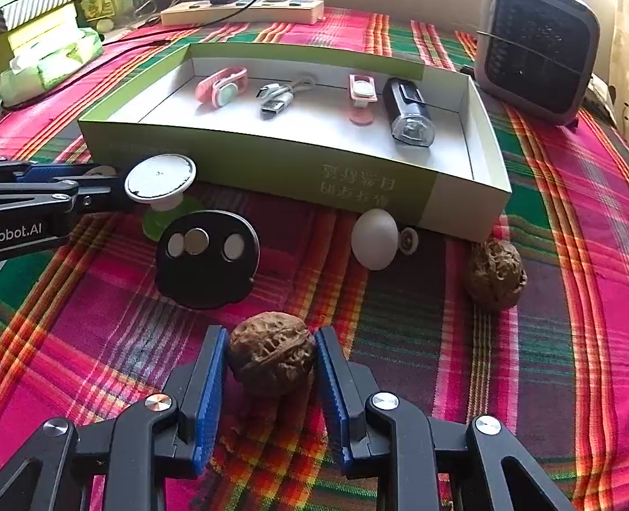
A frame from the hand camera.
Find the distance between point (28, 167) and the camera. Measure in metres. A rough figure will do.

0.13 m, roughly.

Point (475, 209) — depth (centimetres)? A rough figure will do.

About 15 cm.

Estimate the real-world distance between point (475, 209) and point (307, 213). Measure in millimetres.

About 83 mm, straight-line.

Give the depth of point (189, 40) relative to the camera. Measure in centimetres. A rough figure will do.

I'd say 36 cm.

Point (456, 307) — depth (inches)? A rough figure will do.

Estimated at 6 in.

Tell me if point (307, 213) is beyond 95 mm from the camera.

Yes

